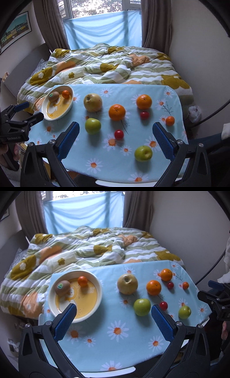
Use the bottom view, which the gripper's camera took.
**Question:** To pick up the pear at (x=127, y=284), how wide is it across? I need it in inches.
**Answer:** 2.7 inches

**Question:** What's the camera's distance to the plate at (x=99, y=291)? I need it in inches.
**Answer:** 11.1 inches

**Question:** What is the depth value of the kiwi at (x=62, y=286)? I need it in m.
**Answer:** 0.266 meters

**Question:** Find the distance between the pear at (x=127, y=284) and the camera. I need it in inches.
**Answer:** 10.7 inches

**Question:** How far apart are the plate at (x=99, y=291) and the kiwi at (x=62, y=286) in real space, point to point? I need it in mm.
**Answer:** 129 millimeters

